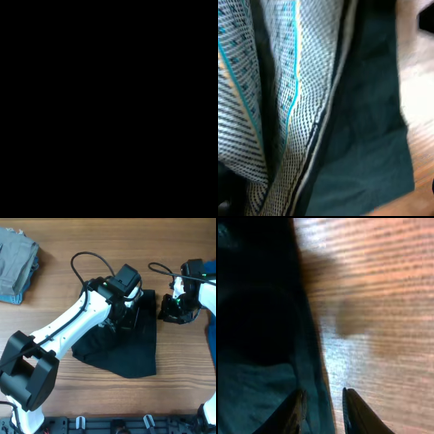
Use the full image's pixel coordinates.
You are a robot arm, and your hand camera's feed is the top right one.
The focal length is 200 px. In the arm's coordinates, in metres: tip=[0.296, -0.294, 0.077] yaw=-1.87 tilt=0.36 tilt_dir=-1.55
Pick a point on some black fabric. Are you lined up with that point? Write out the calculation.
Black fabric: at (371, 138)
Going straight down, the gripper lands at: (307, 115)
Offset right in the picture ≈ 0.067 m
Offset up in the picture ≈ -0.036 m
Picture right, in the arm's axes = (cos(yaw), sin(yaw)) = (cos(-1.87), sin(-1.87)) = (-0.295, -0.956)
Picture up, in the arm's axes = (-sin(yaw), cos(yaw)) = (0.956, -0.295)
Move = offset right × picture right + offset up × picture up = 0.067 × (-0.295, -0.956) + (-0.036) × (0.956, -0.295) = (-0.054, -0.053) m
Goal = tip + move = (0.296, -0.294) + (-0.054, -0.053) = (0.242, -0.347) m
Length of the move = √((-0.054)² + (-0.053)²) = 0.076 m
Lined up (within 0.02 m)? 0.076 ≥ 0.02, so no
